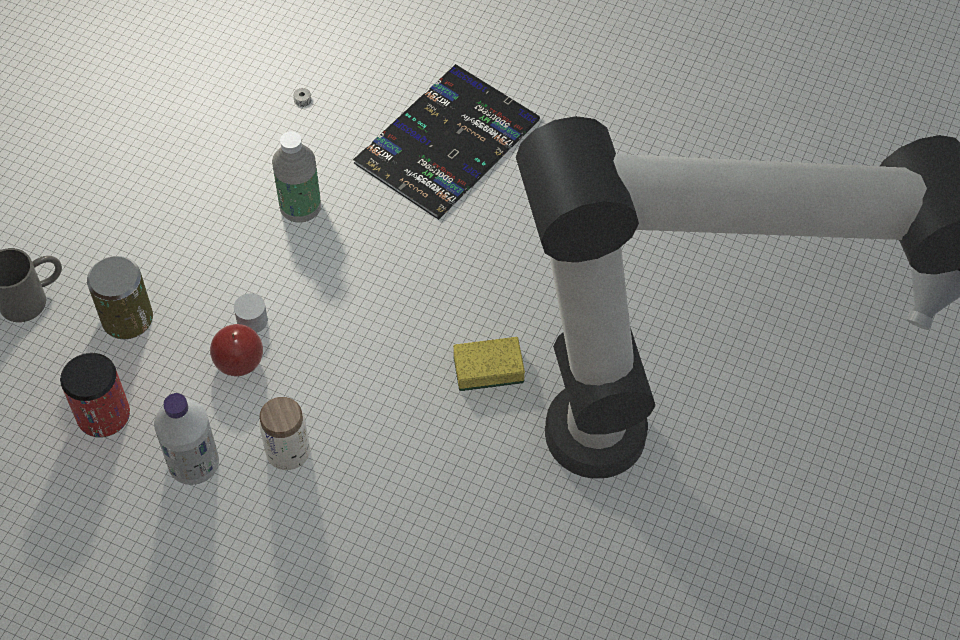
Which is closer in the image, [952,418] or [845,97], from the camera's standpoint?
[952,418]

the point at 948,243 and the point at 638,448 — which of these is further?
the point at 638,448

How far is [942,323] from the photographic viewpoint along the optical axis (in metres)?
2.291

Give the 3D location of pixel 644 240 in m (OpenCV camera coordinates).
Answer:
(0.245, -0.118, 2.365)

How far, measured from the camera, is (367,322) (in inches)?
89.94

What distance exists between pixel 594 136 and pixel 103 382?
79.8 centimetres

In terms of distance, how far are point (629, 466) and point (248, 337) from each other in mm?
552

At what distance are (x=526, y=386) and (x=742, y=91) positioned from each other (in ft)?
2.114

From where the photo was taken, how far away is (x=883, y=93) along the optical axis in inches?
99.27

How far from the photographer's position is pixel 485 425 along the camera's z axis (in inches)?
86.46

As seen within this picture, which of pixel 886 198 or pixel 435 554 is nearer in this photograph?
pixel 886 198

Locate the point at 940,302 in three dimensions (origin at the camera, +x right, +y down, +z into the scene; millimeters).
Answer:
(571, -22, 1974)

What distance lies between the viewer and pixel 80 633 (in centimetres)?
203.0

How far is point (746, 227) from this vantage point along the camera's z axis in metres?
1.711

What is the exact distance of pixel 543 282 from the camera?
2324 mm

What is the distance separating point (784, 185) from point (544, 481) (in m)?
0.624

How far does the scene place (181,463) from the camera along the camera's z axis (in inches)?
82.33
